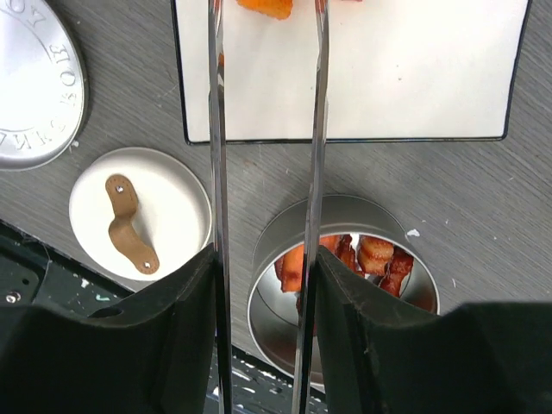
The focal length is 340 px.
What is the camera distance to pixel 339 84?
224 millimetres

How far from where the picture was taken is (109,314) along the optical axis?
0.071 m

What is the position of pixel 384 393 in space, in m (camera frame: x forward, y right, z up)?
(0.060, 0.020, -0.033)

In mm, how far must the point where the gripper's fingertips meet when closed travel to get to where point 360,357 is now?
88

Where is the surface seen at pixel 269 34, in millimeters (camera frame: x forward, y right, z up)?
(214, -1, 113)

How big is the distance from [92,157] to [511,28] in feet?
0.981

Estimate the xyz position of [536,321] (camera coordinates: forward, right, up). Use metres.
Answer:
(0.033, 0.026, -0.011)

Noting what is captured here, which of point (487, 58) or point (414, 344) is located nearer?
point (414, 344)

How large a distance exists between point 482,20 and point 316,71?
10.5cm

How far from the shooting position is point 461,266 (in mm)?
289

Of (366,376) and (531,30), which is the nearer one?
(366,376)

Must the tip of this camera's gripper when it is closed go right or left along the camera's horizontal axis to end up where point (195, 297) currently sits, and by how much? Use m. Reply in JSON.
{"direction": "left", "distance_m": 0.019}

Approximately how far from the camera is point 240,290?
1.003 ft

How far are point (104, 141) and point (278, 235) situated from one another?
150 mm

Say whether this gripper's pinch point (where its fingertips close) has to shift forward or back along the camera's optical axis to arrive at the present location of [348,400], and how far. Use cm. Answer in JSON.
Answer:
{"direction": "back", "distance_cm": 7.2}

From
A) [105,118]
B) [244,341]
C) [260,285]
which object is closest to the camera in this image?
[105,118]

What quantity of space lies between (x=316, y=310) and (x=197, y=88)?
0.165 m

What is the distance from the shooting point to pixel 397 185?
26.2cm

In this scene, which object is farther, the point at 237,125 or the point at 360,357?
the point at 237,125

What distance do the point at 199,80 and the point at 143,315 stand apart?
183mm

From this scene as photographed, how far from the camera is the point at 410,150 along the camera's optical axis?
0.825ft

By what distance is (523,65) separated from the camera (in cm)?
22.7

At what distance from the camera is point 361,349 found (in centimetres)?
6.4

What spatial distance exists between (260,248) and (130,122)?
137mm

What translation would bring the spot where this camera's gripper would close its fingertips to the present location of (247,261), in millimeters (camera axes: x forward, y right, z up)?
(144, -18, -26)

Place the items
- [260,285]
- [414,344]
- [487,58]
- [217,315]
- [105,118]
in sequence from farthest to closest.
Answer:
[260,285] → [105,118] → [487,58] → [217,315] → [414,344]

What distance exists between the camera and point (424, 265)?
0.217m
